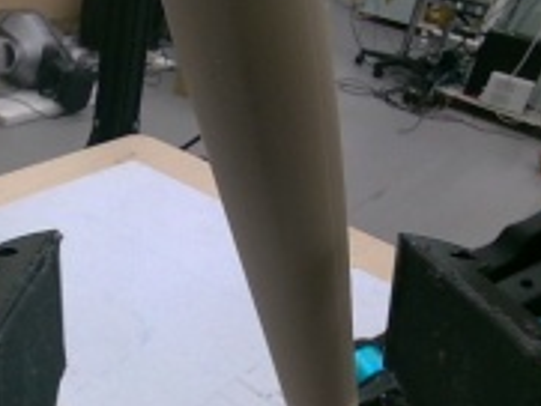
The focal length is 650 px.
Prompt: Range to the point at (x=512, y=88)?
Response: 331.2 centimeters.

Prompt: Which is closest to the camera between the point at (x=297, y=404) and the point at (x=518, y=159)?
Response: The point at (x=297, y=404).

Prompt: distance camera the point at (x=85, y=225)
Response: 52.9 centimeters.

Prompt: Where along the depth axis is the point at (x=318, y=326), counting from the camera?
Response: 11.7 centimeters.

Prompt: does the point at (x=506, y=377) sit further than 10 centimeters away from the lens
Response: No.

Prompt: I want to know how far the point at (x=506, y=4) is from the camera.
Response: 343.2 centimeters.

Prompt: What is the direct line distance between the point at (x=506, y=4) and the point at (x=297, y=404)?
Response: 362.3 centimeters.

